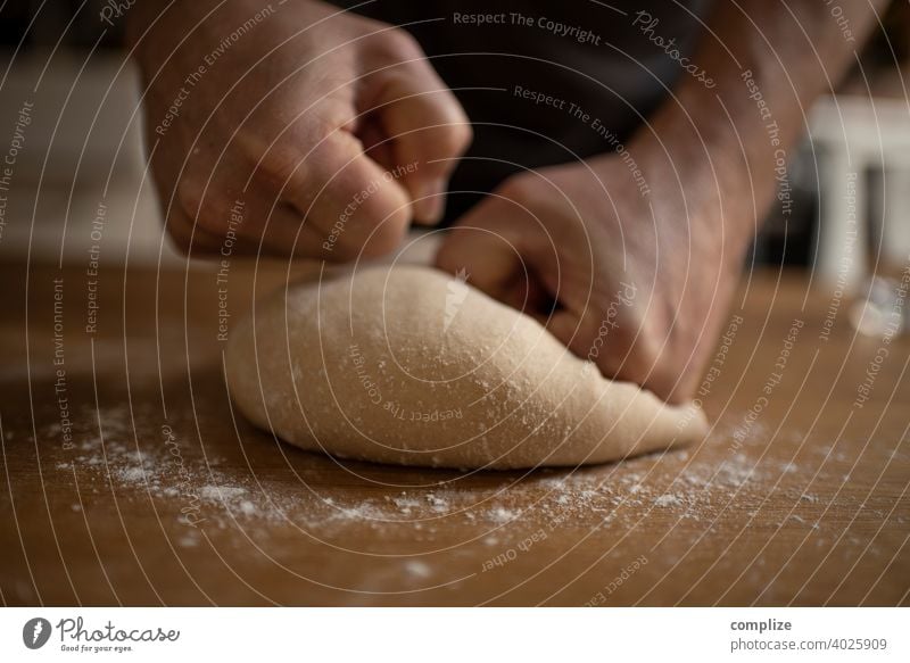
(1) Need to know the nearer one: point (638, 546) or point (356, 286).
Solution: Point (638, 546)
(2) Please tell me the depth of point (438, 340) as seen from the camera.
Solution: 45.6 cm
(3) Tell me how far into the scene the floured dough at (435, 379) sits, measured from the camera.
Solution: 45.3 cm
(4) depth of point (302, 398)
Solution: 46.3 cm
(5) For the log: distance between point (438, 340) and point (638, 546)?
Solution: 11.8 cm
